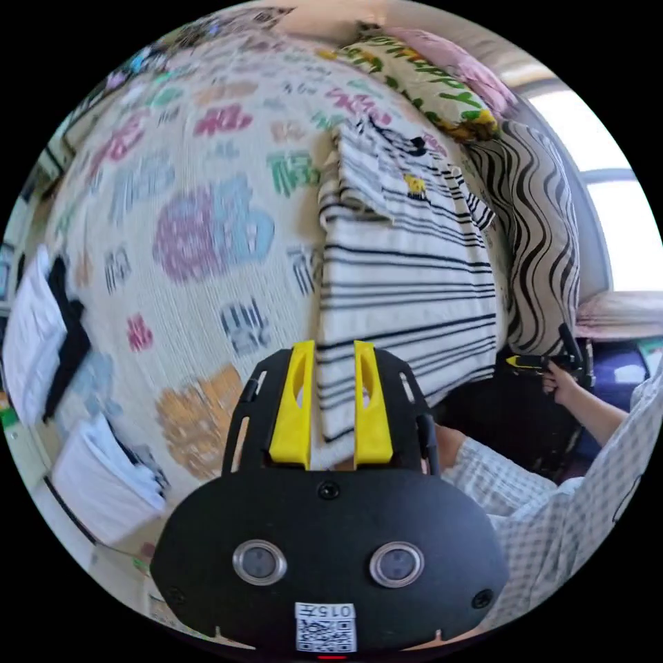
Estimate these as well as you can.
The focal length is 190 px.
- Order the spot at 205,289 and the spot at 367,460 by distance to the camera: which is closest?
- The spot at 367,460 is closest.
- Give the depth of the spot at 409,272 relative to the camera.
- 16.5 inches, roughly.
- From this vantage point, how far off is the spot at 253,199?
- Roughly 11.4 inches.
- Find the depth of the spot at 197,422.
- Its depth is about 10.5 inches.
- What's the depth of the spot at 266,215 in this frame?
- The depth is 11.9 inches.
